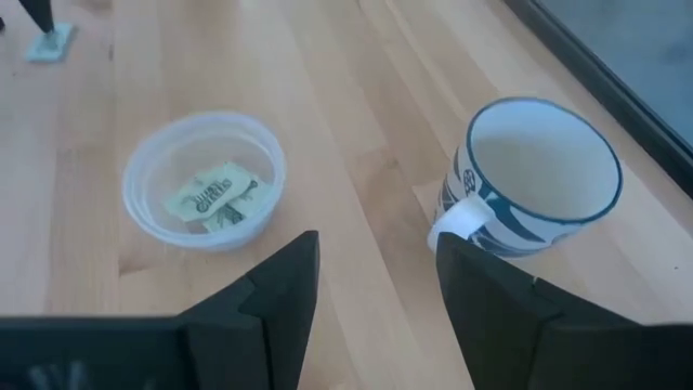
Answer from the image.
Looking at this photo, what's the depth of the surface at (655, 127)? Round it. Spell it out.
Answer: thirteen inches
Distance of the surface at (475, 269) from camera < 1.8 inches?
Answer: no
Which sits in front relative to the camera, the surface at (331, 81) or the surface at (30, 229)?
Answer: the surface at (30, 229)
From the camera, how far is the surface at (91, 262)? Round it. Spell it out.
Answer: ten inches
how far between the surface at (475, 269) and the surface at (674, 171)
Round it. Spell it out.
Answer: fifteen inches
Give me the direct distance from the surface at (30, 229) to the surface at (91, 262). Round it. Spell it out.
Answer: two inches
